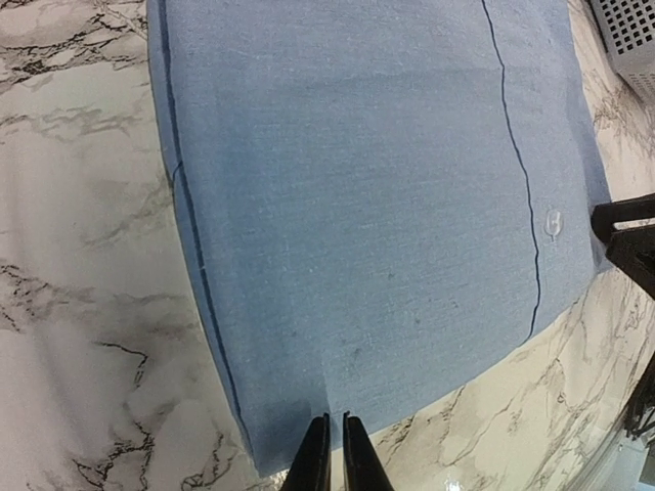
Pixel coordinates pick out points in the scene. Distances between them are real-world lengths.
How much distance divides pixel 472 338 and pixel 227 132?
0.120 meters

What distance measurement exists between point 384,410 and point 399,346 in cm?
2.6

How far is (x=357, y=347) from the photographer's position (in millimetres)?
108

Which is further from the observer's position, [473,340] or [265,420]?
[473,340]

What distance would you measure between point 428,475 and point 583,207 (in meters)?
0.179

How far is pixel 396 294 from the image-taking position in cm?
11.4

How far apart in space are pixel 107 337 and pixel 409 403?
0.109m

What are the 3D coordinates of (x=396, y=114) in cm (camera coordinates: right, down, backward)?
(2.2, -4.8, -11.2)

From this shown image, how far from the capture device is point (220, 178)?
0.087 m

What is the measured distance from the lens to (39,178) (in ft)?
0.241

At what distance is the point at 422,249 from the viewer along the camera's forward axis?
0.118 m

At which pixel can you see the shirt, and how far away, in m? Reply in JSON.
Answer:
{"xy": [368, 205], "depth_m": 0.108}

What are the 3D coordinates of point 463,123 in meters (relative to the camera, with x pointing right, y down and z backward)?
(0.052, -0.052, -0.127)

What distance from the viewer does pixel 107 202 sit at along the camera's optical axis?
0.275ft

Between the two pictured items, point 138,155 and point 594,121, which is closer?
point 138,155

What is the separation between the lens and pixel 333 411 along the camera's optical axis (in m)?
0.105

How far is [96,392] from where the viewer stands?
0.081m

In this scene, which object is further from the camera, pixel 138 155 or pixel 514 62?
pixel 514 62
